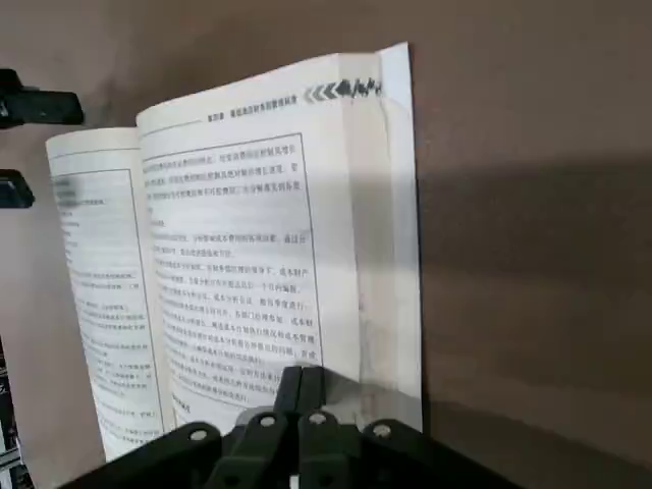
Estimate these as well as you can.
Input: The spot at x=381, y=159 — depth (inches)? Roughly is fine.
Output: 5 inches
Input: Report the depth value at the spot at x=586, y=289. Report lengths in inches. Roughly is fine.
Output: 4 inches
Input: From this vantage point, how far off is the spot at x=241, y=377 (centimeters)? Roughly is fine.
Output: 17 centimeters
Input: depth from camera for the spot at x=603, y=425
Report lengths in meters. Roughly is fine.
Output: 0.10 meters
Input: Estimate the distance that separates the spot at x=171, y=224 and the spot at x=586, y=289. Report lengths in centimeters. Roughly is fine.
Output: 17 centimeters
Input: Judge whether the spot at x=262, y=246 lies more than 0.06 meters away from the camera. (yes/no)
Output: yes
